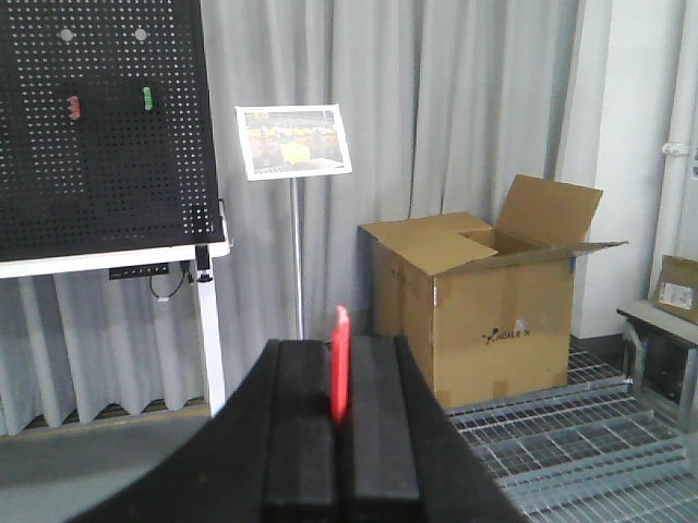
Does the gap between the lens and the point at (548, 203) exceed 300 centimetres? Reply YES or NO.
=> NO
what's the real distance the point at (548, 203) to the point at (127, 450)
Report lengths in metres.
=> 1.656 metres
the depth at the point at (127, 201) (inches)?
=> 46.9 inches
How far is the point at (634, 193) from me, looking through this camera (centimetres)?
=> 219.4 centimetres
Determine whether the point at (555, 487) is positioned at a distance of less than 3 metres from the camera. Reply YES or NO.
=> YES
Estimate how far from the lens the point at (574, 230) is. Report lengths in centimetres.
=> 172.3 centimetres
